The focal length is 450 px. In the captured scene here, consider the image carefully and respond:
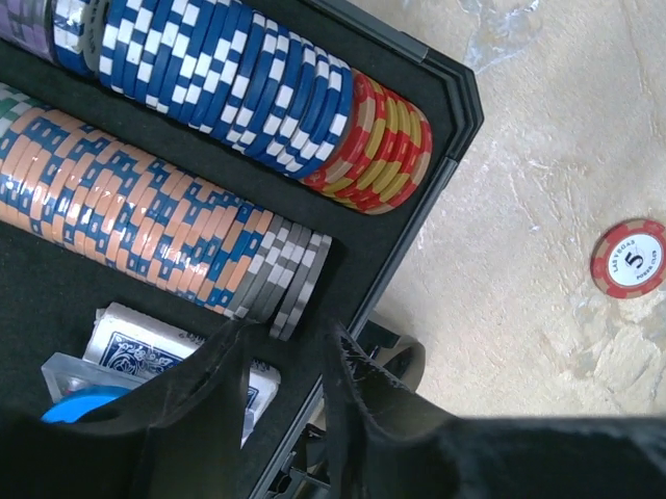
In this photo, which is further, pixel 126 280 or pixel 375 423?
pixel 126 280

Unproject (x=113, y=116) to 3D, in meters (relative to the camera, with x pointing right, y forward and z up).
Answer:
(-0.067, 0.133, 0.040)

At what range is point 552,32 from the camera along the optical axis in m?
0.190

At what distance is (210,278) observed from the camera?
133 millimetres

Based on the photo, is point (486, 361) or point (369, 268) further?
point (486, 361)

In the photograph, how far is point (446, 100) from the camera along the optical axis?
144 millimetres

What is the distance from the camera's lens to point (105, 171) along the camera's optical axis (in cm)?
12.5

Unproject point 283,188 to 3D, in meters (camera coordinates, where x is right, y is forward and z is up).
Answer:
(-0.016, 0.145, 0.020)

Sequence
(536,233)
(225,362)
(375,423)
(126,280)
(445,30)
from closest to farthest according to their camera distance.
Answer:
1. (375,423)
2. (225,362)
3. (126,280)
4. (445,30)
5. (536,233)

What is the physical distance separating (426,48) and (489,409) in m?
0.187

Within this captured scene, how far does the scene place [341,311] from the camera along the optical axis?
15.9 cm

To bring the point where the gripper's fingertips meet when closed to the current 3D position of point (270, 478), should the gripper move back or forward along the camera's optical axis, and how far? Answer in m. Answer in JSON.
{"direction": "forward", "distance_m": 0.028}

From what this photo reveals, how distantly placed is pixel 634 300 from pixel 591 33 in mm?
129

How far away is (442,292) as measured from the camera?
0.219 metres

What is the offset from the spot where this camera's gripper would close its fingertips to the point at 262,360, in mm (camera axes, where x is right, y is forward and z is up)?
(-10, 14, -14)

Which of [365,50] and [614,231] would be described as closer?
[365,50]

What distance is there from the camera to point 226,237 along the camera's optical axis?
0.133 metres

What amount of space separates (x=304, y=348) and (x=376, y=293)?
3.3cm

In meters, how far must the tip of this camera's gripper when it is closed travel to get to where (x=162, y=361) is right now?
0.044

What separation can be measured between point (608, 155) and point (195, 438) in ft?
0.700

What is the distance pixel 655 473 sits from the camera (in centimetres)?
3.2

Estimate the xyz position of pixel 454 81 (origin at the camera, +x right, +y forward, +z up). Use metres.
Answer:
(0.038, 0.142, 0.053)

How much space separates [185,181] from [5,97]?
5.6cm

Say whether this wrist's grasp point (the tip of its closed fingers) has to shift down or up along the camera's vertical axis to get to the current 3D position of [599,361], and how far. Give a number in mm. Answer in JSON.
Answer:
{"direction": "down", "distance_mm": 32}

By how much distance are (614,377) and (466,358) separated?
0.083 m

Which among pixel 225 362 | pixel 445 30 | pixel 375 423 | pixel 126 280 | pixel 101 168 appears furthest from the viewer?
pixel 445 30

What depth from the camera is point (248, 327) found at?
133 mm
